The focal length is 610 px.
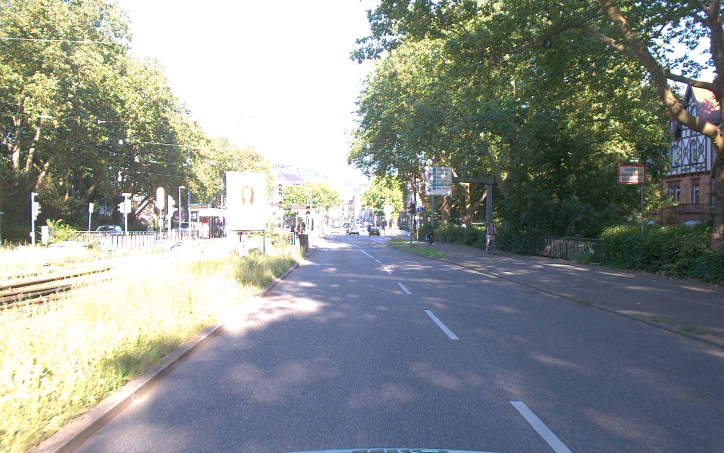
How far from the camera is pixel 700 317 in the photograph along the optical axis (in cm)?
1050

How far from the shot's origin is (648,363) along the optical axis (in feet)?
23.5

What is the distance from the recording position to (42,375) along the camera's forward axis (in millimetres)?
5280

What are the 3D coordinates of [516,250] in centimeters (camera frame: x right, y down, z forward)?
(809, 144, 3328)

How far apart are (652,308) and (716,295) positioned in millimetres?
3058

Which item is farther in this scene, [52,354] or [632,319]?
[632,319]

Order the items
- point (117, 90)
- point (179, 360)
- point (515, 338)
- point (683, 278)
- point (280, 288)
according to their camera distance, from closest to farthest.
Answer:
1. point (179, 360)
2. point (515, 338)
3. point (280, 288)
4. point (683, 278)
5. point (117, 90)

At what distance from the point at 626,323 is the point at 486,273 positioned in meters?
10.5

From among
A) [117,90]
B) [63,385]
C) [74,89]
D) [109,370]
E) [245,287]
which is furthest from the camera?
[117,90]

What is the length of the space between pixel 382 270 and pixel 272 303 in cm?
940

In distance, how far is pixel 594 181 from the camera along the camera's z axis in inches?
1231

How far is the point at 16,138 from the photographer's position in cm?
5928

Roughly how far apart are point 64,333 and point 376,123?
154 feet

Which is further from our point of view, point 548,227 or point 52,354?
point 548,227

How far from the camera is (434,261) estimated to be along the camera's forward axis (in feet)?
91.9

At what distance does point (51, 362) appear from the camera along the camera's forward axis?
5.87m

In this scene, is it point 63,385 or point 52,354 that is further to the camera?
point 52,354

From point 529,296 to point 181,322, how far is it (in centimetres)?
916

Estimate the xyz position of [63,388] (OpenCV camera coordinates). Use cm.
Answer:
(-258, 134, 516)

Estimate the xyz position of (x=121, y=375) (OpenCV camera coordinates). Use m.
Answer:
(-2.34, 1.37, 5.77)

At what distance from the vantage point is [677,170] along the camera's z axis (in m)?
62.1

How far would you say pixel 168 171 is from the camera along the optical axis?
75283mm

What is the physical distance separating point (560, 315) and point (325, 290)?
228 inches
